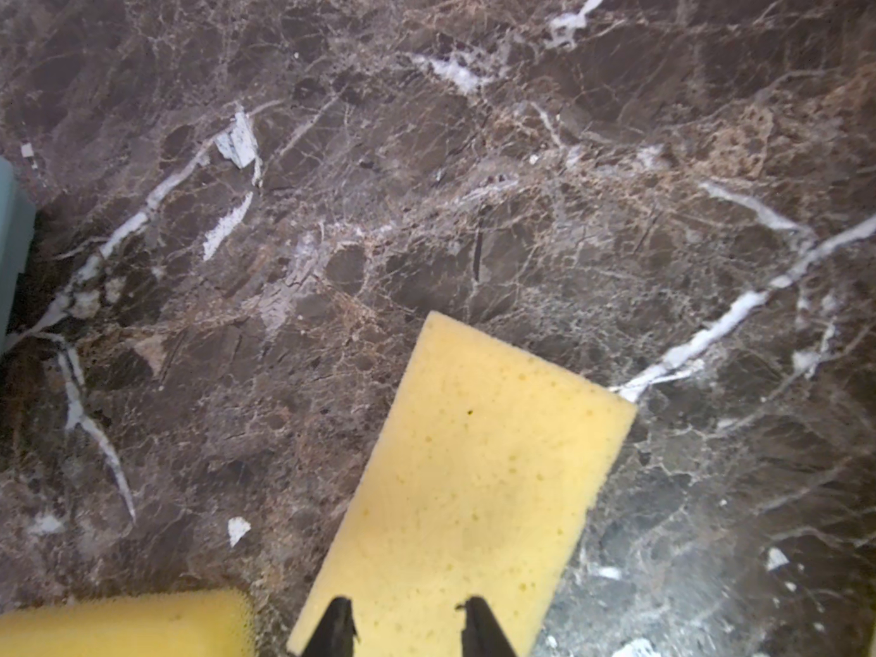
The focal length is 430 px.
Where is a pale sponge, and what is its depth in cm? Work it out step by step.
Pixel: (503, 433)
Edges: (356, 491), (558, 581)
Size in pixels = √((558 − 356)² + (581 − 491)²) = 221 px
True size ≈ 6.6 cm
Depth = focal length × true size ÷ size in pixels = 430 × 6.6 ÷ 221 = 12.8 cm
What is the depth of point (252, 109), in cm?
16.9
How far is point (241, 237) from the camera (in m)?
0.168
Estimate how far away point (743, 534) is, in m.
0.143
